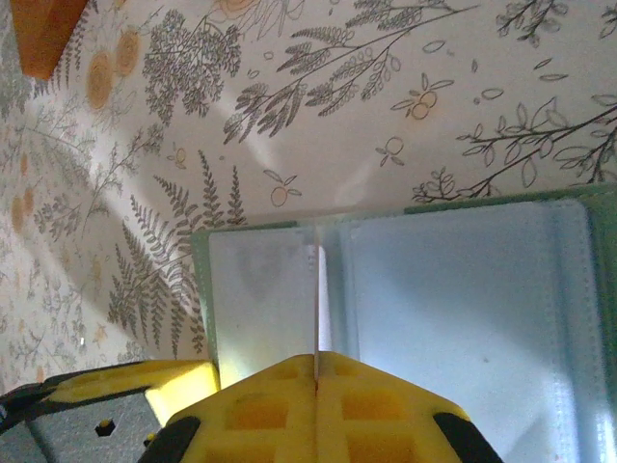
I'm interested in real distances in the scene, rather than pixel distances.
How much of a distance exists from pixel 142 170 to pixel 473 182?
0.18 meters

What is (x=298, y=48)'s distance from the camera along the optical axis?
14.3 centimetres

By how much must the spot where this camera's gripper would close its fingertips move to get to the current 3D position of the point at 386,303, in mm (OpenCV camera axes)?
(22, -14, 22)

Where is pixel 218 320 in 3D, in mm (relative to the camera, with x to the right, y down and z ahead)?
(-42, 41, 171)

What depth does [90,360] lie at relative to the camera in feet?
0.89

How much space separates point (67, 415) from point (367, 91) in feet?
0.48

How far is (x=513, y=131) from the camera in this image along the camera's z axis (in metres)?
0.10

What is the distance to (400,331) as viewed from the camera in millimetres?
113

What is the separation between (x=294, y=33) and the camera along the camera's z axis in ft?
0.47

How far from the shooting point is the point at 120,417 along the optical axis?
132 mm

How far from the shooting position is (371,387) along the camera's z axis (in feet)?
0.24

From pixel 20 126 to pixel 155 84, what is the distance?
0.25 m

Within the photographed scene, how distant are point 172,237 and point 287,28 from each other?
4.67 inches

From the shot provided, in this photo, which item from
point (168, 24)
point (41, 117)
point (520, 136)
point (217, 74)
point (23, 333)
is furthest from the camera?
point (23, 333)

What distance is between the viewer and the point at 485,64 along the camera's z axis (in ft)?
0.34

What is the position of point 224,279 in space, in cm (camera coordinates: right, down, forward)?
(-3.9, 2.1, 16.8)

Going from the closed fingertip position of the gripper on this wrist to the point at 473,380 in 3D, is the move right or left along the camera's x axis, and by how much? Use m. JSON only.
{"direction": "right", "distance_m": 0.043}

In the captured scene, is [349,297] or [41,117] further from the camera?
[41,117]

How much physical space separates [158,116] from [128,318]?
0.12 meters

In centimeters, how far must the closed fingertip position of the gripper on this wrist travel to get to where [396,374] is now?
3.3

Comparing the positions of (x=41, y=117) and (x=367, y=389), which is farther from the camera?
(x=41, y=117)

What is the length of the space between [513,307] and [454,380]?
0.087 ft

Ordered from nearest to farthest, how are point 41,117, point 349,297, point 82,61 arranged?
point 349,297 → point 82,61 → point 41,117

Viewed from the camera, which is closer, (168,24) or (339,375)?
(339,375)

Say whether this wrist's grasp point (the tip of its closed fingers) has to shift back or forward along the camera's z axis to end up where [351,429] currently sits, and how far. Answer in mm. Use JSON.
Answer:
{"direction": "back", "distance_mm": 34}

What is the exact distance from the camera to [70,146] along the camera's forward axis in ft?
0.94

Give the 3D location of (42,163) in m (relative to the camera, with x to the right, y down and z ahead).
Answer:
(-0.236, -0.059, 0.327)
